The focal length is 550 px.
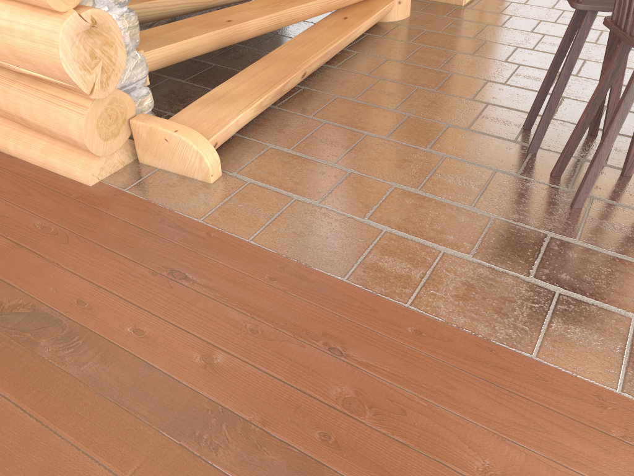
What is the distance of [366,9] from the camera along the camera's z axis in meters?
4.77

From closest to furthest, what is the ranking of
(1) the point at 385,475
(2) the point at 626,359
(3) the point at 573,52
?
(1) the point at 385,475
(2) the point at 626,359
(3) the point at 573,52

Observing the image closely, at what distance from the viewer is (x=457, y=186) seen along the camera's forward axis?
117 inches

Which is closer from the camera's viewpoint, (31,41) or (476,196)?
(31,41)

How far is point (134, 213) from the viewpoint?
9.11 ft

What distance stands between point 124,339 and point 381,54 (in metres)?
3.28

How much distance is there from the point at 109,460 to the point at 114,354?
1.44ft

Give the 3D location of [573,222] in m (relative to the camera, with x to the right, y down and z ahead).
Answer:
(1.27, -0.08, 2.73)

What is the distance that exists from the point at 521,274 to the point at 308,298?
96 centimetres

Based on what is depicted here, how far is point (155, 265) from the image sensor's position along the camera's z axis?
2471 millimetres

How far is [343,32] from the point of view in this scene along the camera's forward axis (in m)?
4.31

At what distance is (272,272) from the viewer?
96.1 inches

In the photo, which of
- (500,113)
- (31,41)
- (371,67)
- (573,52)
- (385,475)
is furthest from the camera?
(371,67)

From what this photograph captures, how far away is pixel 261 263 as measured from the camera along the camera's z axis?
248 cm

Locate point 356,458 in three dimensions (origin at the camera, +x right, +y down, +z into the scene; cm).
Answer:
(13, 71, 176)

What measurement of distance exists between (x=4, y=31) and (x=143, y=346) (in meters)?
1.69

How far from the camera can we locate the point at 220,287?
236 centimetres

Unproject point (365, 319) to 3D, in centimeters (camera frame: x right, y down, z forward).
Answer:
(20, 33, 223)

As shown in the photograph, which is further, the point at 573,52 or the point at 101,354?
the point at 573,52

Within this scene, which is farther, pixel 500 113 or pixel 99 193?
pixel 500 113

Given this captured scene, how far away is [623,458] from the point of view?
69.5 inches

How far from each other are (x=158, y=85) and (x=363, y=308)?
2.58 m

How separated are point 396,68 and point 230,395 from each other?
10.2ft
